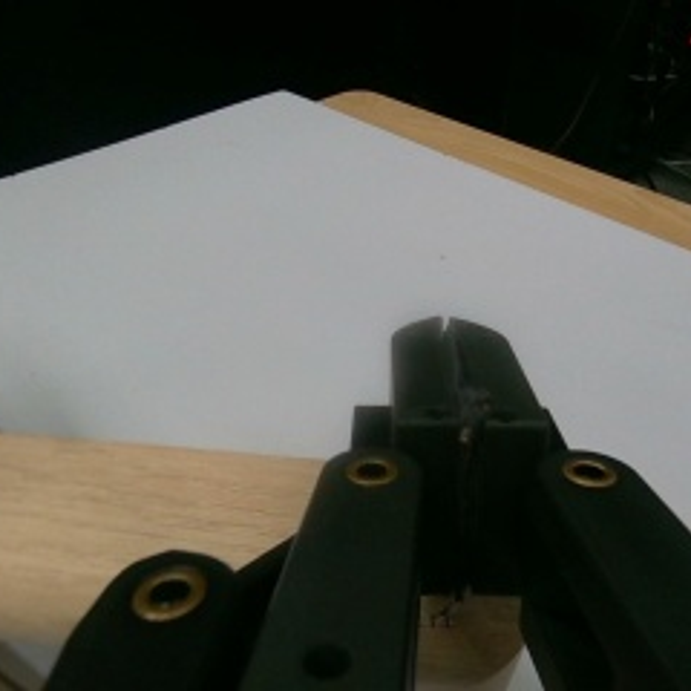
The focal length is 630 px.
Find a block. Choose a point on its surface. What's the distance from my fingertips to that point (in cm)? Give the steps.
Where the fingertips would meet: pixel (431, 381), depth ≈ 11.2 cm
Block: pixel (44, 519), depth ≈ 8.3 cm
Forward = object depth - fingertip depth = 8.3 - 11.2 = -2.9 cm
Right of the fingertips ≈ -5.4 cm
Down from the fingertips ≈ 1.7 cm
Straight-line distance = sqrt(forward^2 + right^2 + down^2) = sqrt((-2.9)^2 + (-5.4)^2 + 1.7^2) = 6.4 cm
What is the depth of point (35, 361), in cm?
30.2
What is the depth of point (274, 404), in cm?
28.0
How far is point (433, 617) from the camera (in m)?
0.082
